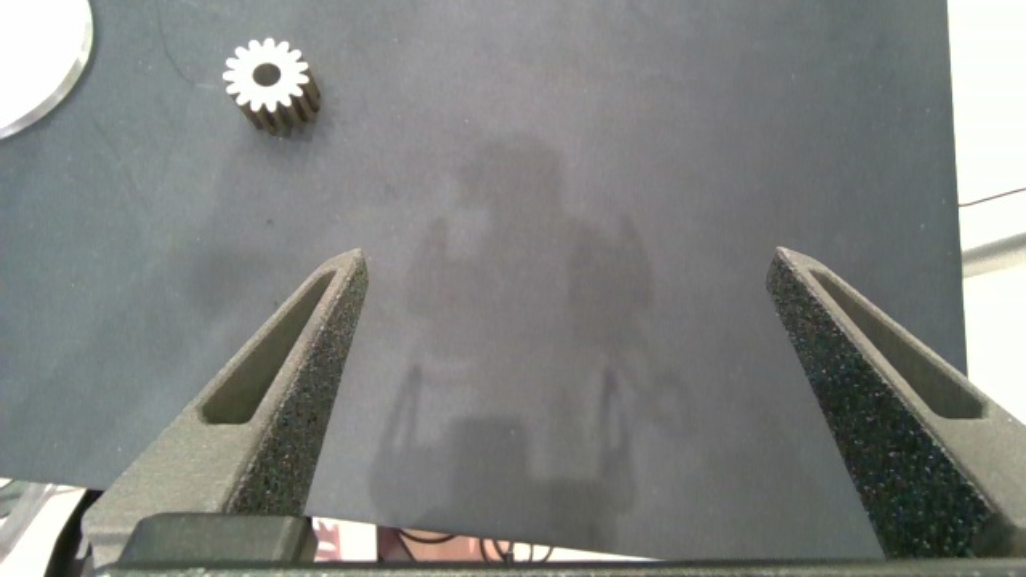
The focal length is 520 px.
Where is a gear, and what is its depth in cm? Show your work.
Pixel: (273, 90)
Edge pixels: (233, 99), (307, 70)
Size in pixels = sqrt((307 - 233)**2 + (99 - 70)**2) = 79 px
Real size ~ 4.0 cm
Depth = focal length * real size / size in pixels = 520 * 4.0 / 79 = 26.3 cm
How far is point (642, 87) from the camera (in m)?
0.316
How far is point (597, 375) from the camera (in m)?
0.277
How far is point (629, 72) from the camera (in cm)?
31.7
